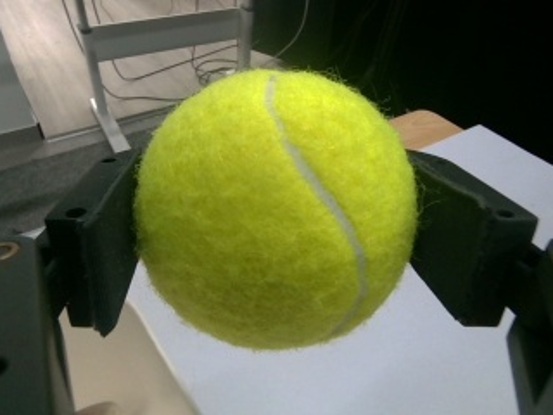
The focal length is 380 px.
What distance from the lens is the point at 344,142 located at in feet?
0.257

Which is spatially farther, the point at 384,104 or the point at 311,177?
the point at 384,104

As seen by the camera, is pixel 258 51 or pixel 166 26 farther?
pixel 258 51

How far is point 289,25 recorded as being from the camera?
1.891m

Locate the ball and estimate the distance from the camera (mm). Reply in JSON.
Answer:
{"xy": [277, 208], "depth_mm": 74}

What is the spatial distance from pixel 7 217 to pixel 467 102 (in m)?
1.704

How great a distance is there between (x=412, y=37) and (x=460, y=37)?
184 millimetres

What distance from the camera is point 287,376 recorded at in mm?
305

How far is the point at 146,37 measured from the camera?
5.356ft

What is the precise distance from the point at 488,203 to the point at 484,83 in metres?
1.527

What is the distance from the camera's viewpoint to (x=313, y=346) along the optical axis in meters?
0.326

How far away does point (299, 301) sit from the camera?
0.079 meters

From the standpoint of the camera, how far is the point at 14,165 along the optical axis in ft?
4.622

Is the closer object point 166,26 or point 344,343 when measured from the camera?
point 344,343

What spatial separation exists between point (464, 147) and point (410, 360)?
0.383 m

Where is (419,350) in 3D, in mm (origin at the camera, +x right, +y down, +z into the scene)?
(124, 125, 340)

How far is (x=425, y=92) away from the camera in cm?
156.1

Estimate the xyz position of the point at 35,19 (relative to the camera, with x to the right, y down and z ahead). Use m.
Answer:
(-1.710, -1.334, 2.507)
